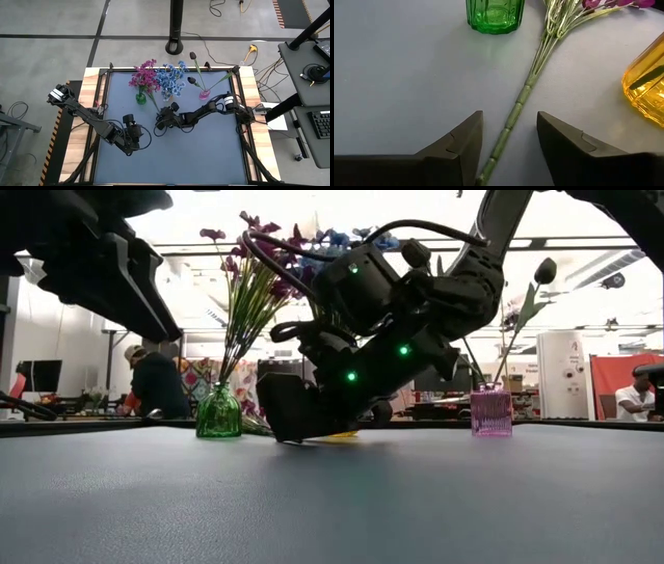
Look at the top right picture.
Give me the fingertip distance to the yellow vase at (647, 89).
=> Distance is 91mm.
